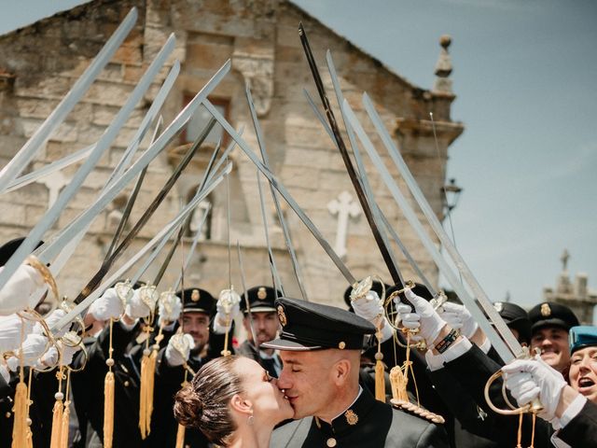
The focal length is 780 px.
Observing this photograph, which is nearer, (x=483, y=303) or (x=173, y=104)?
(x=483, y=303)

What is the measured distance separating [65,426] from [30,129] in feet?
32.2

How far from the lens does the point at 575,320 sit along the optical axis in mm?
5688

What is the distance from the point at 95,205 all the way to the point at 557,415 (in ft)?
5.90

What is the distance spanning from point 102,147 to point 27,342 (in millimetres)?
1473

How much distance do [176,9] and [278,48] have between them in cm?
192

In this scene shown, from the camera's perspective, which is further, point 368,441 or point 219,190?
point 219,190

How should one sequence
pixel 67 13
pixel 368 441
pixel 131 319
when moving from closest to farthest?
pixel 368 441 → pixel 131 319 → pixel 67 13

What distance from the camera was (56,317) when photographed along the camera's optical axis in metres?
4.15

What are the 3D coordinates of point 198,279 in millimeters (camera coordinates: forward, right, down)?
(13195, -1693, 937)

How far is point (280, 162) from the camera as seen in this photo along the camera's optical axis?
551 inches

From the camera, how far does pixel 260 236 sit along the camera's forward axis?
13.8 meters

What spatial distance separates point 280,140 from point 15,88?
4.62m

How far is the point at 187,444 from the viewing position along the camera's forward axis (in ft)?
20.8

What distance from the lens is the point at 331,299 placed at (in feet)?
45.1

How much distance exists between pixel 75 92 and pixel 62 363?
1.87 metres

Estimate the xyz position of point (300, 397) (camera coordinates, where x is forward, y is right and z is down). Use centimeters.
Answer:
(321, 1, 71)

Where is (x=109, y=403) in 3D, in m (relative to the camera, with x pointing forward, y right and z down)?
(5.15, -1.25, 1.18)

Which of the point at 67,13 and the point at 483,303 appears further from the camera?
the point at 67,13

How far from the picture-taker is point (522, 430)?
358 cm

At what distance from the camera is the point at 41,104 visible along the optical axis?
1333 cm

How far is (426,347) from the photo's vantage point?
11.0 ft

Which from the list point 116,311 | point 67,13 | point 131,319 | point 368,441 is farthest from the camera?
point 67,13
